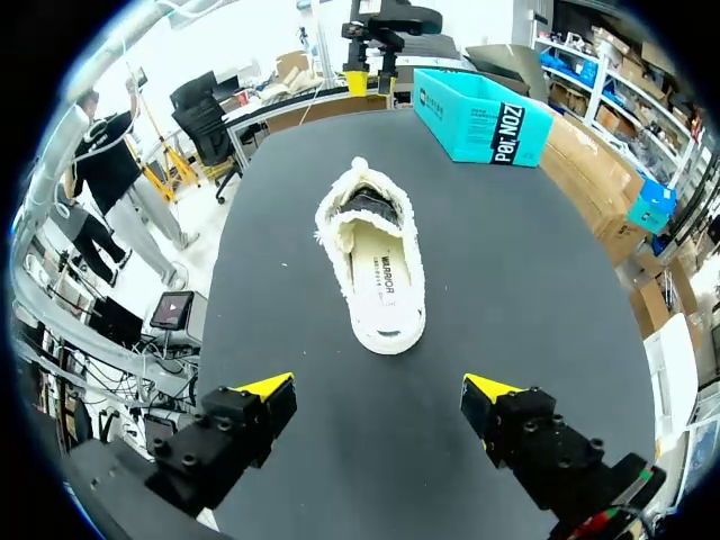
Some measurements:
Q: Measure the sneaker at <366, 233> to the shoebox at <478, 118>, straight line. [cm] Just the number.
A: 31.0
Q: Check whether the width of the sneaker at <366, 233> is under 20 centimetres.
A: Yes
